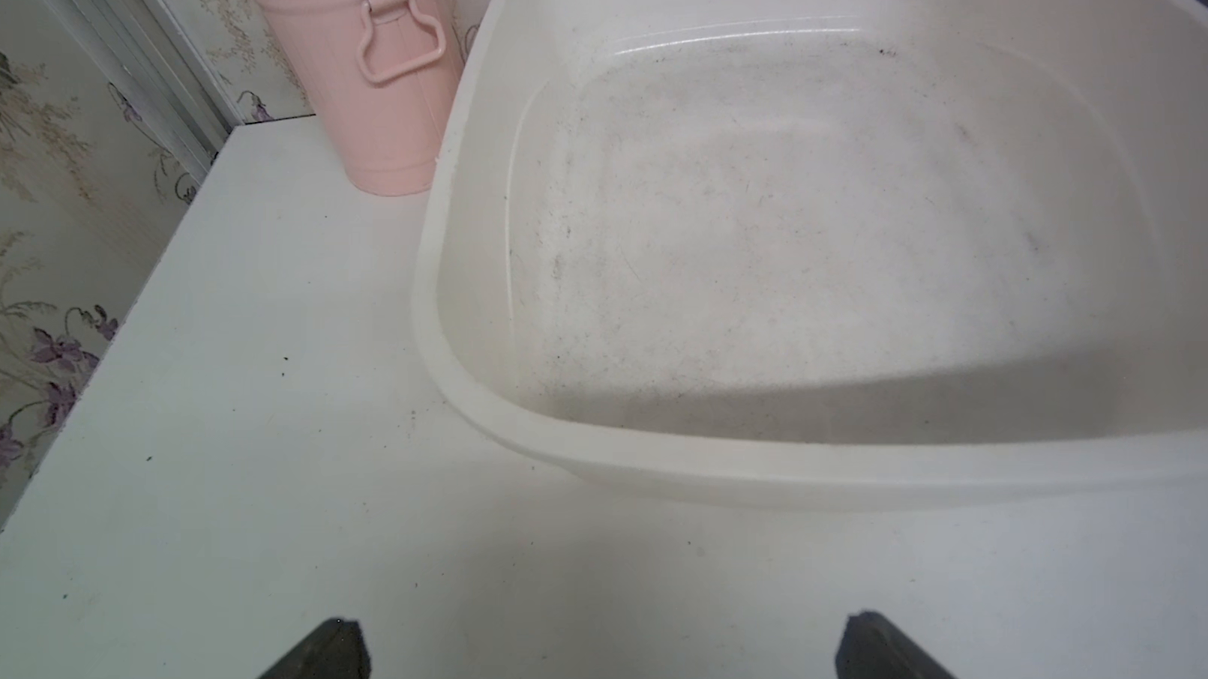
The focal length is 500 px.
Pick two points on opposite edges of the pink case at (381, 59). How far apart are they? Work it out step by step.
Physical size: about 8.2 cm
Edges: (301, 81), (453, 40)
Apparent size = sqrt((453 - 301)^2 + (81 - 40)^2) = 157 px
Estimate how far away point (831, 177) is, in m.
0.27
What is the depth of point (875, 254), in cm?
24.0
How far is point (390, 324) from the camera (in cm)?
25.1
